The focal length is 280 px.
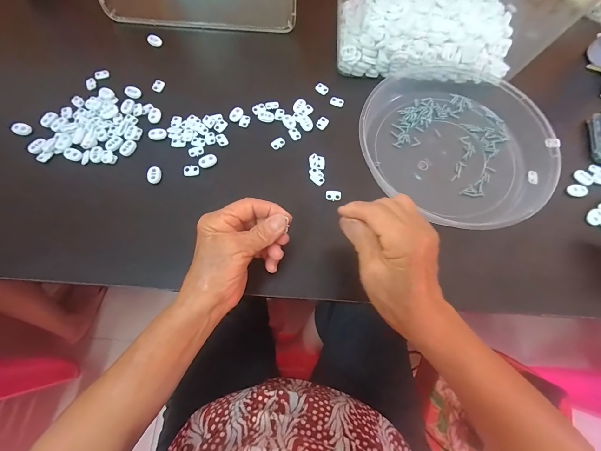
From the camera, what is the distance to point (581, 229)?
1.153 ft

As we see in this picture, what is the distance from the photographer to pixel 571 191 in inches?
14.20

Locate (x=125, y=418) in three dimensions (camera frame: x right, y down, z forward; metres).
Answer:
(-0.156, 0.172, 0.252)

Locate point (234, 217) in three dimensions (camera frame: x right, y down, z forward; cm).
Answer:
(-6.2, -0.8, 26.7)

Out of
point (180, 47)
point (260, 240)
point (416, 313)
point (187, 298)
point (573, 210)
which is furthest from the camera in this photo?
point (180, 47)

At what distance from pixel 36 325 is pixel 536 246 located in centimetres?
123.4

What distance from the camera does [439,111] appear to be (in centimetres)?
40.2

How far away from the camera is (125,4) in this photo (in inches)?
18.38

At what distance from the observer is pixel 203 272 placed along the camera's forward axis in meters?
0.24

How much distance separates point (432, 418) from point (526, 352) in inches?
30.28

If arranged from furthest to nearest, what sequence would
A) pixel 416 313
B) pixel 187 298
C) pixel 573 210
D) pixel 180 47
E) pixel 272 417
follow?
pixel 180 47 > pixel 573 210 > pixel 272 417 > pixel 187 298 > pixel 416 313

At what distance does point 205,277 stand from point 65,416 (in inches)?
6.96

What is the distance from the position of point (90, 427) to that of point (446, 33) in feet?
2.01

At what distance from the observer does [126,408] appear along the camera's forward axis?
0.25 metres

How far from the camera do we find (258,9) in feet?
1.76

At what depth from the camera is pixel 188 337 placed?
252mm

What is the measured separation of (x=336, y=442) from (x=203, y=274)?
0.23 metres

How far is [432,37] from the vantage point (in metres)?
0.39

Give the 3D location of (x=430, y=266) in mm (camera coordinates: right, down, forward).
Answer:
(103, 32, 224)

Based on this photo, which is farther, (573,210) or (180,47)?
(180,47)

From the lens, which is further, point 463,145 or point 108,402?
point 463,145

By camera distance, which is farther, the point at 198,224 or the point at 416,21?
the point at 416,21

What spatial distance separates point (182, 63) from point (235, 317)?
44.3cm
